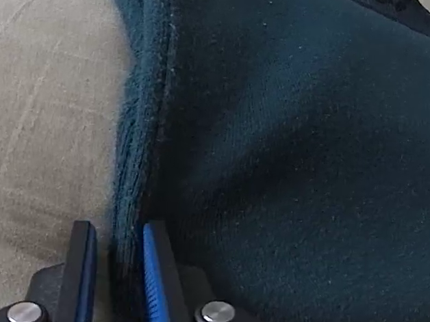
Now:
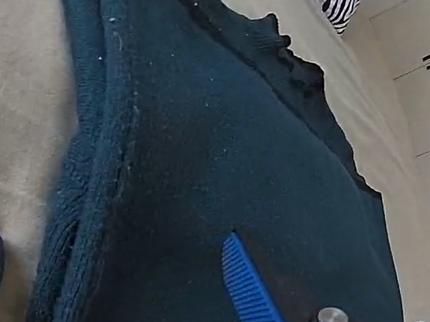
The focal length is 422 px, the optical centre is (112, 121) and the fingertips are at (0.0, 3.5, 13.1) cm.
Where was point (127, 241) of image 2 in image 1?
[189, 133]
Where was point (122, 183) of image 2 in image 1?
[169, 83]
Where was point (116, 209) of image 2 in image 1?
[168, 104]
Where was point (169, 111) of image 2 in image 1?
[218, 30]
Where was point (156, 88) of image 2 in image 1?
[201, 14]
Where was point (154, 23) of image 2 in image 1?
out of view
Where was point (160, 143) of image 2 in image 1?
[210, 54]
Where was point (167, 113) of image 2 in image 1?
[215, 31]
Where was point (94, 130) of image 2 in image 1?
[138, 50]
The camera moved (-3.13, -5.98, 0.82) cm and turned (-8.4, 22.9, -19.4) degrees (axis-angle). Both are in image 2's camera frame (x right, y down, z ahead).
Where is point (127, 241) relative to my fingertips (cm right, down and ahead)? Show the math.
In image 1: (189, 133)
Lens distortion: small
Without the rotation = (189, 133) rotated by (8.4, -22.9, 19.4) degrees = (23, 67)
Parallax in y = 67 − 241 = -174 px
Pixels from centre = 67 − 121 = -54 px
Depth = (focal length × move down − pixels from centre × move ahead) / parallax = (422 × (-5.98) − (-54) × 0.82) / (-174) = (-2523.56 − (-44.28)) / (-174) = -2479.28 / (-174) = 14.2 cm
Right of the camera ≈ 0.6 cm
Down from the camera ≈ 4.2 cm
Offset = (right, down, depth) − fingertips = (0.6, 4.2, 14.2) − (0.0, 3.5, 13.1) = (0.6, 0.7, 1.1) cm
Between the fingers? maybe
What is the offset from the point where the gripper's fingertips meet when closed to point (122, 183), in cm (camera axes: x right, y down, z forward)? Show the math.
In image 1: (169, 83)
Lens distortion: small
Without the rotation = (169, 83) rotated by (8.4, -22.9, 19.4) degrees = (21, 11)
Parallax in y = 11 − 183 = -172 px
Pixels from centre = 11 − 121 = -110 px
Depth = (focal length × move down − pixels from centre × move ahead) / parallax = (422 × (-5.98) − (-110) × 0.82) / (-172) = (-2523.56 − (-90.2)) / (-172) = -2433.36 / (-172) = 14.1 cm
Right of the camera = (x − centre x) × depth / focal length = (122 − 112) × 14.1 / 422 = 0.3 cm
Down from the camera = (y − centre y) × depth / focal length = (183 − 121) × 14.1 / 422 = 2.1 cm
Offset = (right, down, depth) − fingertips = (0.3, 2.1, 14.1) − (0.0, 3.5, 13.1) = (0.3, -1.4, 1.0) cm
Between the fingers? maybe
